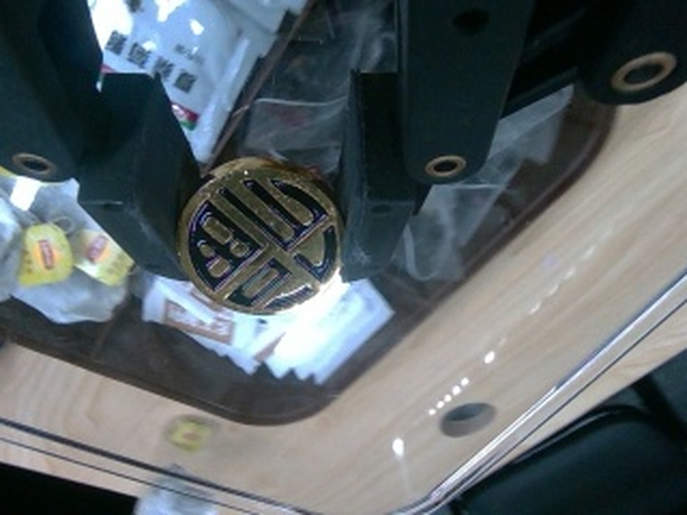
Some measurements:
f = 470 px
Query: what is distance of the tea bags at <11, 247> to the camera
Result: 8.1 inches
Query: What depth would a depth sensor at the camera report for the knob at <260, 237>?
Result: 3.6 inches
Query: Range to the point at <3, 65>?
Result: 1.9 inches
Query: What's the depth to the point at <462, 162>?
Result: 2.9 inches
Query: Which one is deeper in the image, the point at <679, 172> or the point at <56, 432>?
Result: The point at <56, 432>
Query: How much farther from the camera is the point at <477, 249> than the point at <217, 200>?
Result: 5.2 inches
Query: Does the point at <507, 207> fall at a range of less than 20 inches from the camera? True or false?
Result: True
